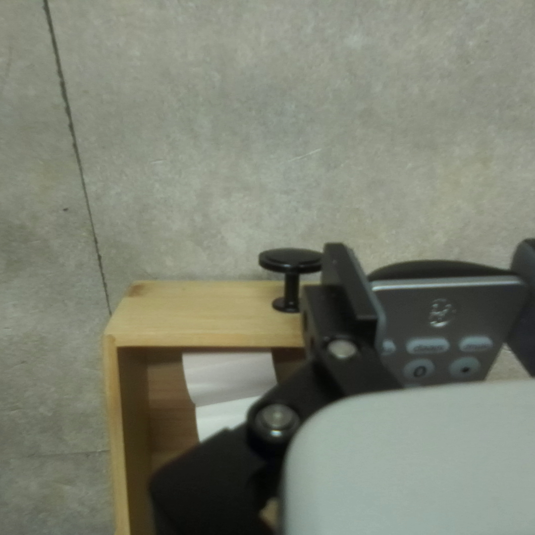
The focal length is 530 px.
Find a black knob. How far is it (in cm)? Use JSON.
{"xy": [292, 262], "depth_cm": 23.0}
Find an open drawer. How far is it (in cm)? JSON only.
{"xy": [198, 315], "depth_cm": 23.8}
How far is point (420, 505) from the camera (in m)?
0.066
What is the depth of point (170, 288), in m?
0.270
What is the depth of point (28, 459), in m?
0.332
